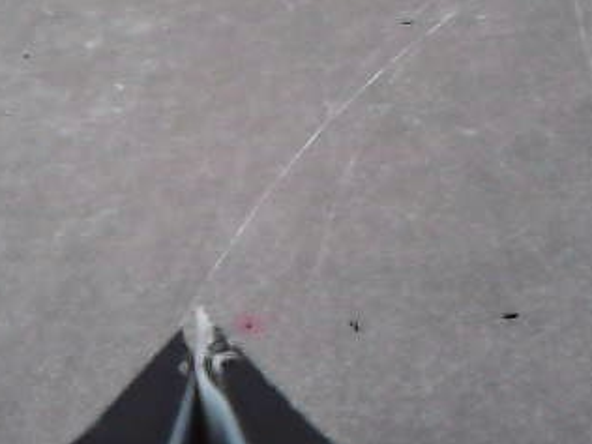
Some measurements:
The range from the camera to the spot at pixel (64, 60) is 484 mm.
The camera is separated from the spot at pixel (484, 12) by 501 mm.
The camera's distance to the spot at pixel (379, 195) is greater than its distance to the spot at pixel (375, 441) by 99 mm.
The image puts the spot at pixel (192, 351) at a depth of 120 mm.
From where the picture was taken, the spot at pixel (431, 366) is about 286 mm away.
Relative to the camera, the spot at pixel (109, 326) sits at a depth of 306 mm.
